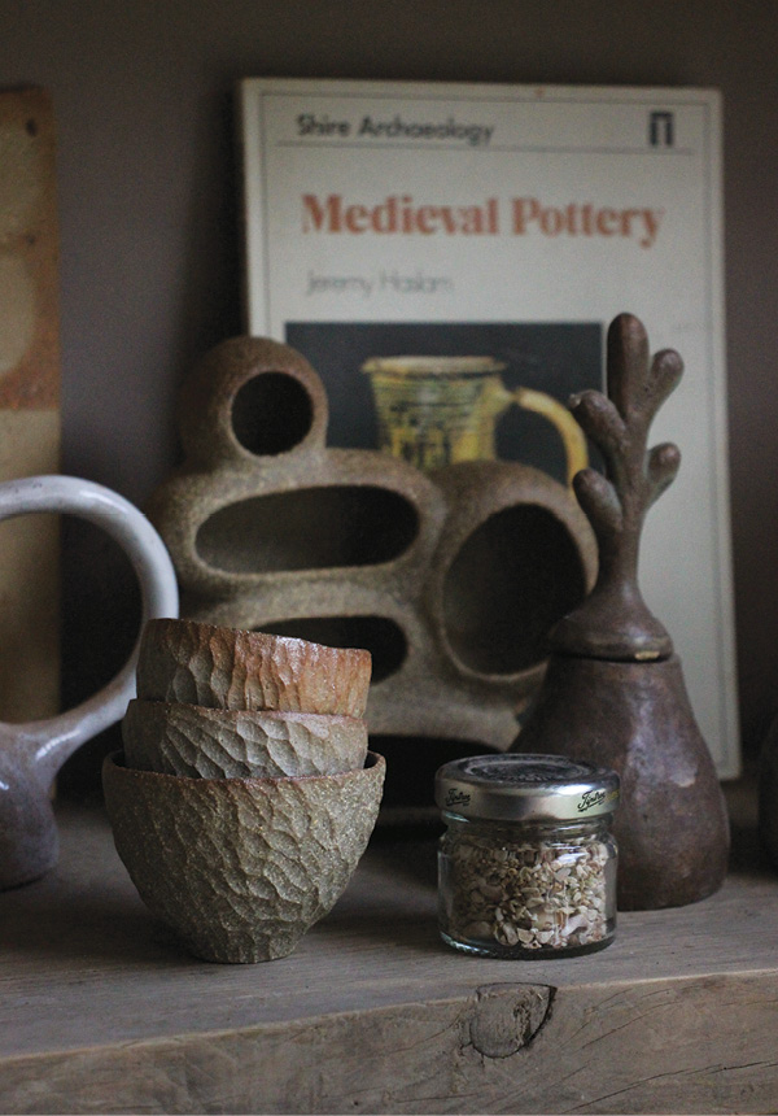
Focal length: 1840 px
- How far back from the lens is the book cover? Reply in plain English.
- 59.2 cm, roughly.
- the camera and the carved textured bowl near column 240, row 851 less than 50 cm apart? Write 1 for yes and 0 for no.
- 1
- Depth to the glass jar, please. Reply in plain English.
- About 42.6 cm.
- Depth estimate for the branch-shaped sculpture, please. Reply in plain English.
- About 48.1 cm from the camera.
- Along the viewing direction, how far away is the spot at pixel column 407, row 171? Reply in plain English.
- The camera is 58.4 cm from the spot at pixel column 407, row 171.
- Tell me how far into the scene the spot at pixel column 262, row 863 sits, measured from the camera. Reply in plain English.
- 41.6 cm.
